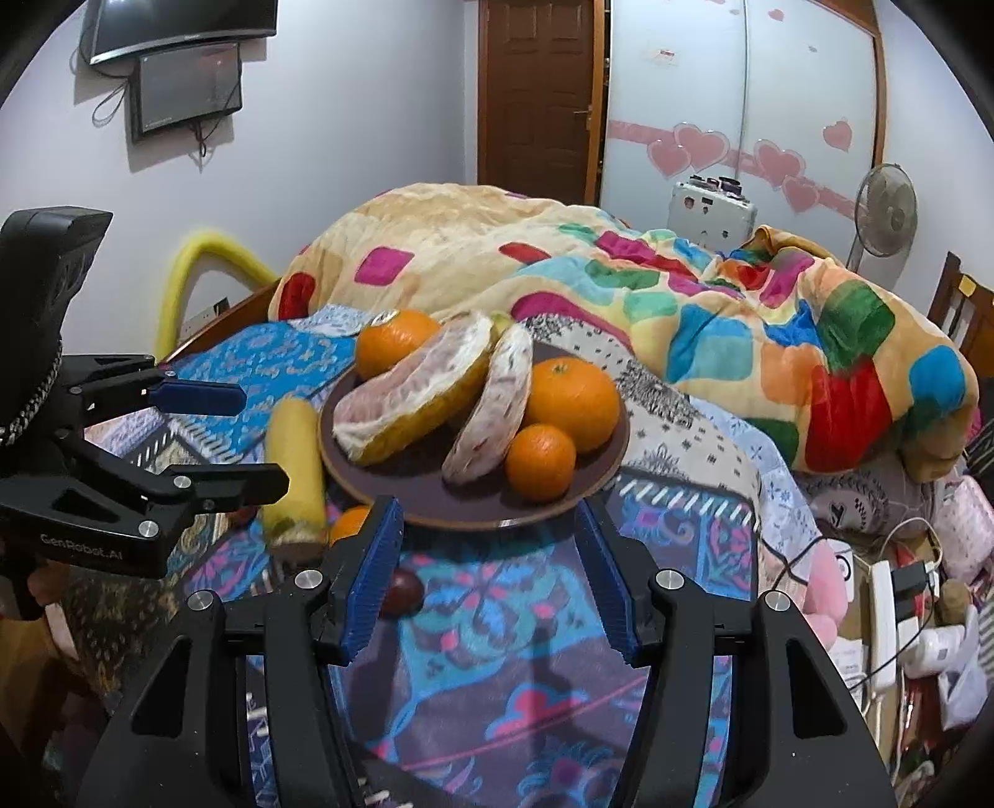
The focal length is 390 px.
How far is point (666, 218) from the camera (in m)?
1.585
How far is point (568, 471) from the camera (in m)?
0.176
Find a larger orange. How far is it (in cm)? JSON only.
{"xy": [395, 335], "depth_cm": 23.2}
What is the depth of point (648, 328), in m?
0.441
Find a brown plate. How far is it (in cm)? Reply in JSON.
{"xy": [484, 503], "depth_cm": 19.1}
